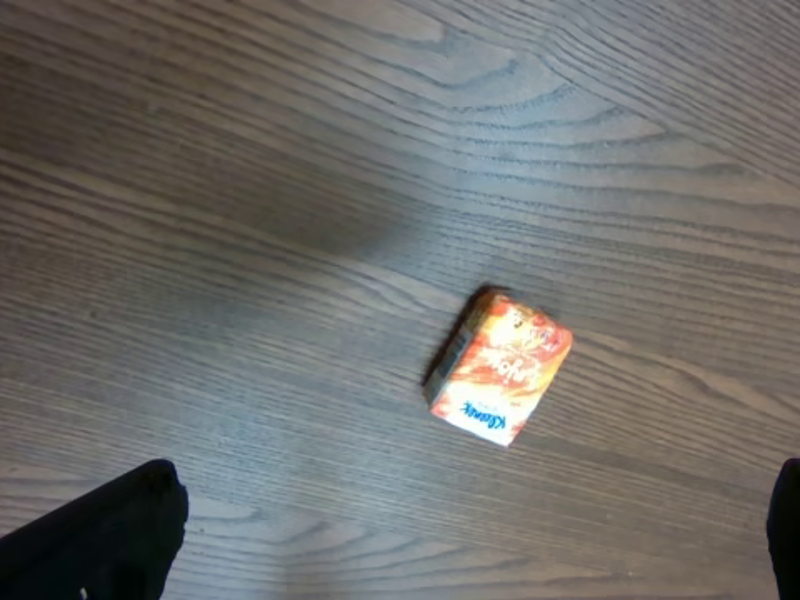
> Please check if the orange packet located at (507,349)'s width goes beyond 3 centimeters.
yes
